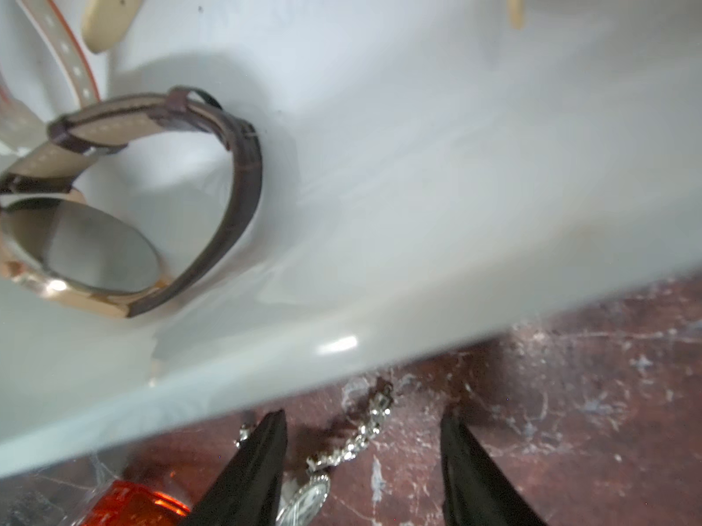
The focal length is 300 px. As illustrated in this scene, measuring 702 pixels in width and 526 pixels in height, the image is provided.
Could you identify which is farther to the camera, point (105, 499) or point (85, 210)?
point (105, 499)

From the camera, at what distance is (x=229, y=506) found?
6.2 centimetres

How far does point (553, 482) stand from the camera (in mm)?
99

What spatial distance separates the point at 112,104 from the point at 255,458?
9.2cm

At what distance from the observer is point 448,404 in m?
0.10

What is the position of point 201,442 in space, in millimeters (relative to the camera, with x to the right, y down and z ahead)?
(-71, 79, 143)

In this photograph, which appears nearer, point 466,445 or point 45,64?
point 466,445

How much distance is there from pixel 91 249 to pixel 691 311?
0.558ft

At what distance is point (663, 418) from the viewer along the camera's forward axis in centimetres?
8.4

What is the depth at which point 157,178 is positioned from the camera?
4.01 inches

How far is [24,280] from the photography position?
0.08 meters

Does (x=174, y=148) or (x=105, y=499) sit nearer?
(x=174, y=148)

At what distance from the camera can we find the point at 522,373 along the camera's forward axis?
0.301 ft

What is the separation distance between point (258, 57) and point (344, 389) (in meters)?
0.10

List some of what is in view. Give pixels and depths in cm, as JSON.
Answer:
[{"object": "little silver watch", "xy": [309, 493], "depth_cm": 12.7}]

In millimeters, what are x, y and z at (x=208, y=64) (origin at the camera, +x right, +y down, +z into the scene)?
(-42, -54, 87)

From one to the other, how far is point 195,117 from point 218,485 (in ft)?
0.27

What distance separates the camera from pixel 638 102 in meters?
0.07
